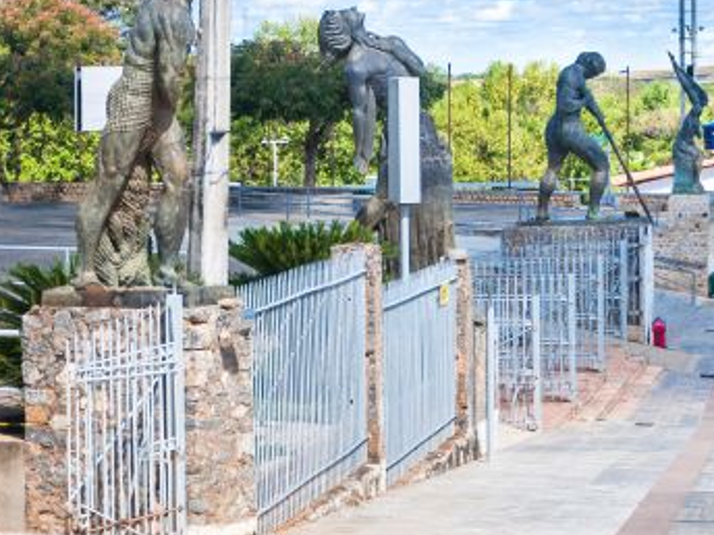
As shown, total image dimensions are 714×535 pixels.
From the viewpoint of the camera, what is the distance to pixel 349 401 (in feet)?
61.2

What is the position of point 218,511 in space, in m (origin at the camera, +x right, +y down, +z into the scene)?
(-0.93, 1.65, 15.16)

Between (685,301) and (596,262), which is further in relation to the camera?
(685,301)

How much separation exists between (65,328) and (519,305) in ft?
49.5

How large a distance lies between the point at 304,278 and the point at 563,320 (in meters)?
15.2

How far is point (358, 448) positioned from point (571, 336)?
376 inches

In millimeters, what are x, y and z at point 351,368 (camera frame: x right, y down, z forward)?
(-44, 839, 18758)

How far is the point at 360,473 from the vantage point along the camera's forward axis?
1908 centimetres

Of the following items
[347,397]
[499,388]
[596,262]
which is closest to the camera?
[347,397]

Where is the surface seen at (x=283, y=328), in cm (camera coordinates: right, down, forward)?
(-54, 45, 1661)

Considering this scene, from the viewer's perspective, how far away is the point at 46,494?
49.1 feet

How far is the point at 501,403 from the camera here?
28379mm

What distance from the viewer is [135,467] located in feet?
48.1

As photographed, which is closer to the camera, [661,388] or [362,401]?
[362,401]

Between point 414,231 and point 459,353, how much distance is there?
1620 mm

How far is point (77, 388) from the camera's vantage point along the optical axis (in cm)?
1443

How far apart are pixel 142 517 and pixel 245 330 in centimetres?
149

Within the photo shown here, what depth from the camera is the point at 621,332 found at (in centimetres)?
3725

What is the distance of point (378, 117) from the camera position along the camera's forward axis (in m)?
26.6

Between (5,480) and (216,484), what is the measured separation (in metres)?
1.51

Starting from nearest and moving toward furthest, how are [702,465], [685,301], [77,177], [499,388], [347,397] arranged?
[347,397] → [702,465] → [499,388] → [685,301] → [77,177]

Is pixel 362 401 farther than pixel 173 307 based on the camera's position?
Yes

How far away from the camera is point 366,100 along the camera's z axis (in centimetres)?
2446
